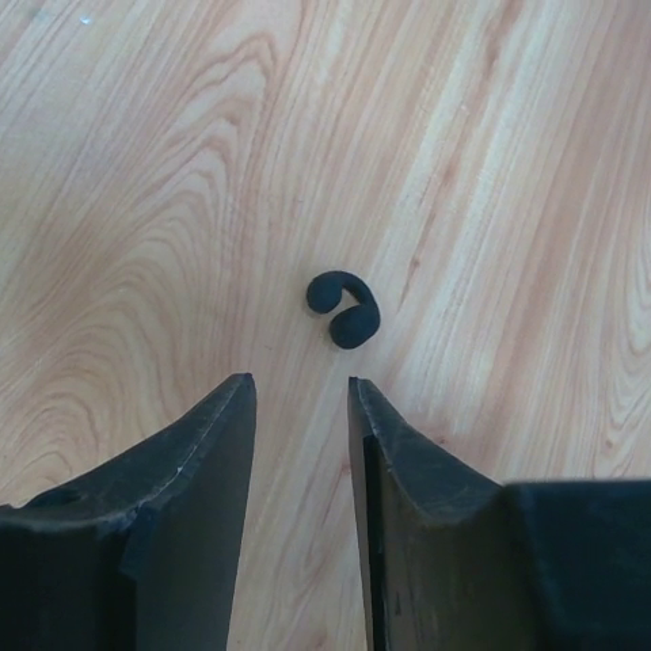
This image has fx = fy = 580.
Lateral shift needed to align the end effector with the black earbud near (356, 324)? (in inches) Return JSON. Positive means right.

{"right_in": 0.6}

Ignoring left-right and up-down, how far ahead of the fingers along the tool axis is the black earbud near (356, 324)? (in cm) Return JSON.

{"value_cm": 4.6}

